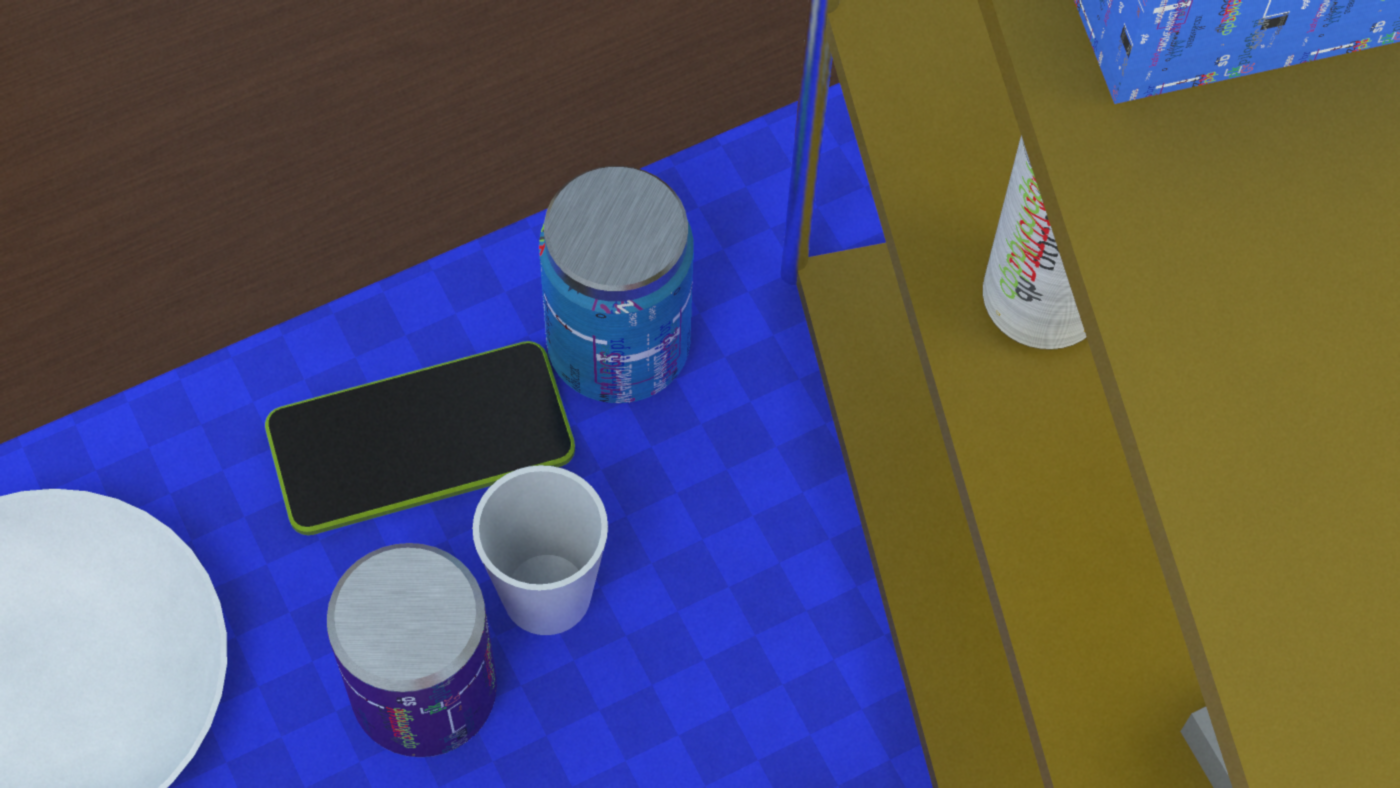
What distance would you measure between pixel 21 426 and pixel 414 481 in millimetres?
911

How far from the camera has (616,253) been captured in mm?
1231

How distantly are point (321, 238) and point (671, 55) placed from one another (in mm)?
363

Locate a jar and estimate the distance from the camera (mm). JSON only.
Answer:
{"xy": [617, 283], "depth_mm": 1224}

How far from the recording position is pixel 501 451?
1.32 meters

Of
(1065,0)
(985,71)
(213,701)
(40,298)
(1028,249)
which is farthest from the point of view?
(40,298)

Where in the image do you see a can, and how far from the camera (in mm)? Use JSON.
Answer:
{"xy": [413, 649], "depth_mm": 1161}

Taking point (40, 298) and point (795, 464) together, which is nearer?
point (795, 464)

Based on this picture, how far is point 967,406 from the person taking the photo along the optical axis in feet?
3.45

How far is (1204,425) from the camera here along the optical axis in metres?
0.78

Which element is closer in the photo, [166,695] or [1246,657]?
[1246,657]

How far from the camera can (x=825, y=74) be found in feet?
3.88

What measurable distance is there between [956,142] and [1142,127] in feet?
0.94

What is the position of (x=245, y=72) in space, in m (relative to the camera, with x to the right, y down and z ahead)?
(-0.413, -0.292, 2.271)

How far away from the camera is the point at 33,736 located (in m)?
1.25

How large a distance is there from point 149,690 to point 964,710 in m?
0.41

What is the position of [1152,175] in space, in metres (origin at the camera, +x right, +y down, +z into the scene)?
(0.148, -0.071, 0.817)

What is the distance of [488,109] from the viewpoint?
225.9 centimetres

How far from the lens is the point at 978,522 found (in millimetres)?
1029
